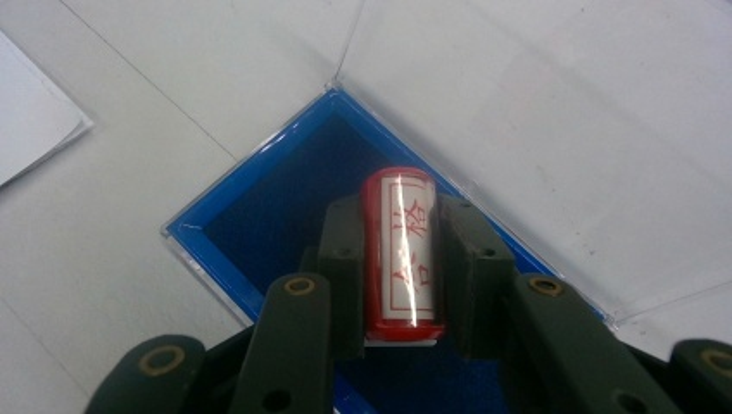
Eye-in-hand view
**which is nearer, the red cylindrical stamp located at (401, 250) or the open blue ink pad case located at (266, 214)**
The red cylindrical stamp.

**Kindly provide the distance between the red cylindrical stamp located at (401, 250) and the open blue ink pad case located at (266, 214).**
About 5.8 cm.

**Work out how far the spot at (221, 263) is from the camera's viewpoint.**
About 12.4 cm.

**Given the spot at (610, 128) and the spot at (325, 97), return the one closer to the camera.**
The spot at (325, 97).

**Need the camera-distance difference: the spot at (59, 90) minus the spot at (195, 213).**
About 2.5 cm.

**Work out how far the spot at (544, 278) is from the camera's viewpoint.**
About 7.3 cm.

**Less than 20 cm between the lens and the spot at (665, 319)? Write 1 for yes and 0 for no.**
1

